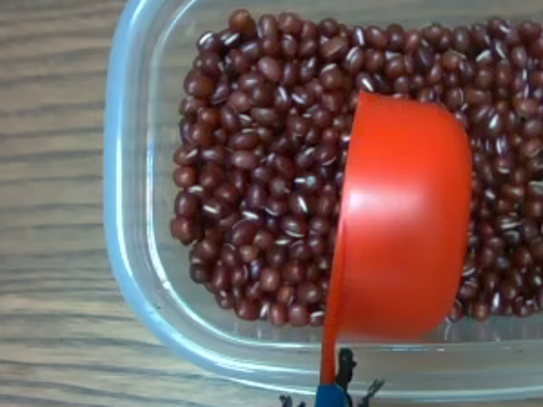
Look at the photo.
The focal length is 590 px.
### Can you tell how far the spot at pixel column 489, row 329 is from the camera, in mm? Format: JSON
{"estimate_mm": 178}

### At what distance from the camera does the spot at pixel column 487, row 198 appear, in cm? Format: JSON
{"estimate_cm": 18.0}

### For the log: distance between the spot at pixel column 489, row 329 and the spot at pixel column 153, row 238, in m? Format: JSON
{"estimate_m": 0.106}

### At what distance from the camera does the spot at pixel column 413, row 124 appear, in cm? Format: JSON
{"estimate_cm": 13.3}

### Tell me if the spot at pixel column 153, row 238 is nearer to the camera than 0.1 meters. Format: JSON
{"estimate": false}

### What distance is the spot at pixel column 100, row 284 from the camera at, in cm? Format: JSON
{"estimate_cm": 22.1}

